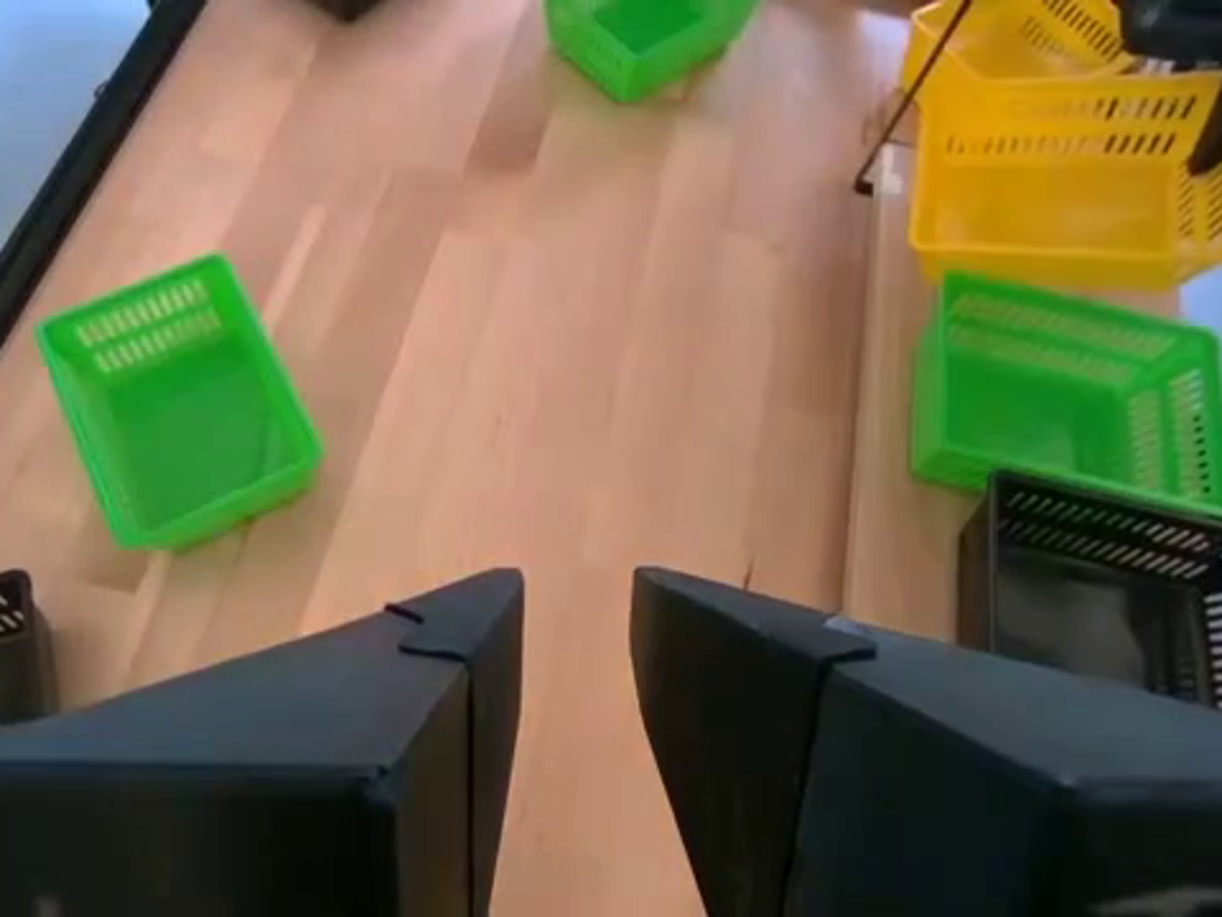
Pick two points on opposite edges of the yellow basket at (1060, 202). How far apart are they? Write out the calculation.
Actual size ~ 11.5 cm
Edge pixels: (1075, 81), (1085, 287)
Size in the image = sqrt((1085 - 1075)**2 + (287 - 81)**2) = 206 px
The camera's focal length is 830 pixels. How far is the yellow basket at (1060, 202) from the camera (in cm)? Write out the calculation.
Distance from the camera = focal length * actual size / size in the image = 830 * 11.5 / 206 = 46.3 cm
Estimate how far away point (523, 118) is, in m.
0.61
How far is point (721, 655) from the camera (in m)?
0.08
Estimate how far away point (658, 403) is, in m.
0.52
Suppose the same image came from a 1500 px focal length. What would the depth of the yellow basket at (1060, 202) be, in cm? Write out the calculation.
Distance from the camera = focal length * actual size / size in the image = 1500 * 11.5 / 206 = 83.7 cm
